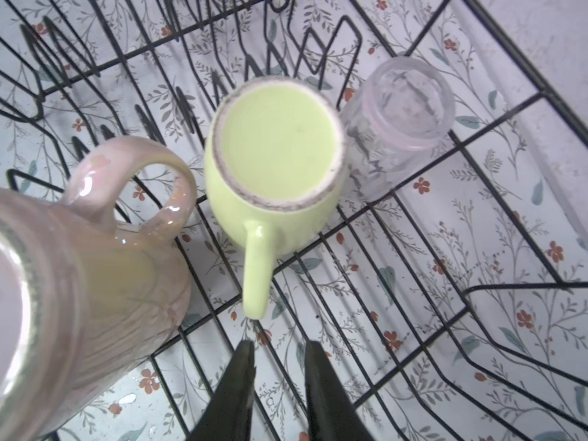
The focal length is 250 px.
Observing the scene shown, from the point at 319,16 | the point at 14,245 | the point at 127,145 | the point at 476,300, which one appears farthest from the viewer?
the point at 319,16

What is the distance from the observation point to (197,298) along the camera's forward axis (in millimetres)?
204

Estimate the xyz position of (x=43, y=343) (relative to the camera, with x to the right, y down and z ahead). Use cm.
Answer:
(-7.0, 3.2, 6.5)

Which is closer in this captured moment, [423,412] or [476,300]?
[423,412]

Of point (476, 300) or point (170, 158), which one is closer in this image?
point (170, 158)

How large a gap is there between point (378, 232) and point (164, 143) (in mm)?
218

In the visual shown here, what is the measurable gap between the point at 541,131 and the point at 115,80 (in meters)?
0.47

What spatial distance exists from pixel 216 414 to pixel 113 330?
0.06 metres

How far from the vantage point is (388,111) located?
5.67 inches

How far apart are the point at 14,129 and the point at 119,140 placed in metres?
0.22

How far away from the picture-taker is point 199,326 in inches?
7.93

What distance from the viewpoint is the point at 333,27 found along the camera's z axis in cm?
27.9

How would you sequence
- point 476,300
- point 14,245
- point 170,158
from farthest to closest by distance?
point 476,300 → point 170,158 → point 14,245

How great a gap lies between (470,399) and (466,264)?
0.352ft

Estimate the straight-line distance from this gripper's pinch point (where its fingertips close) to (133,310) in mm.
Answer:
67

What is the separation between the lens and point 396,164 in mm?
159

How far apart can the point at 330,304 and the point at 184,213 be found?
0.14m

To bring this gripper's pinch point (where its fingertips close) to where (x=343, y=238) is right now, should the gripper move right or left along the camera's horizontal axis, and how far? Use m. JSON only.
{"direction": "right", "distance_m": 0.052}

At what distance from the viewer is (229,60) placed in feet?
0.82

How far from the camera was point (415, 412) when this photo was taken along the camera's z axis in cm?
21.5

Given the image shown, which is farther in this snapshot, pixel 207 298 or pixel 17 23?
pixel 17 23

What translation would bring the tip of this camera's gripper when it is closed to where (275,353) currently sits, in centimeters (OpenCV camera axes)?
(-0.9, 5.1, 10.3)

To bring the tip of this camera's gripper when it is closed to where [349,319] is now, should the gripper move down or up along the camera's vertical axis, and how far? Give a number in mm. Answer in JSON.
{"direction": "down", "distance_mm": 33}

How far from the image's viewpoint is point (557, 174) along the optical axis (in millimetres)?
287

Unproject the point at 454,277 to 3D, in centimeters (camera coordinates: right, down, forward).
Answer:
(15.1, 5.0, 24.4)

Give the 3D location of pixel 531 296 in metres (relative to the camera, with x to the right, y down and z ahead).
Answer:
(0.227, 0.067, 0.251)

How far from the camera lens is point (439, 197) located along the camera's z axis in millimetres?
257
